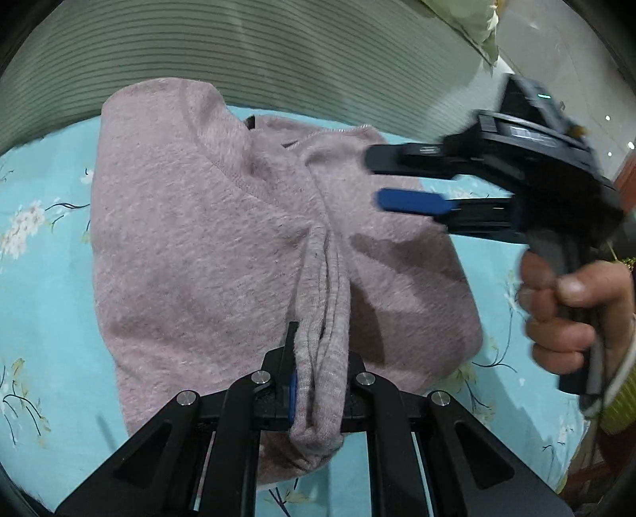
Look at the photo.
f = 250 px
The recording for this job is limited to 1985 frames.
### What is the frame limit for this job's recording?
1985 frames

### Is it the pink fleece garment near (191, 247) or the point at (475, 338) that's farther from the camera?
the point at (475, 338)

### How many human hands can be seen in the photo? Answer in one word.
One

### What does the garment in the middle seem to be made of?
Soft knitted fabric

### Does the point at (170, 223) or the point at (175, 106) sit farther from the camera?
That's the point at (175, 106).

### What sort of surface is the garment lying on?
It is lying on light blue fabric with a pattern of flowers and branches.

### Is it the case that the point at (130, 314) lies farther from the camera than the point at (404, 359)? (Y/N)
N

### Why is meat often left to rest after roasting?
So it keeps its juices

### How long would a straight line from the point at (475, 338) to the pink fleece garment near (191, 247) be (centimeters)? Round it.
~19 cm

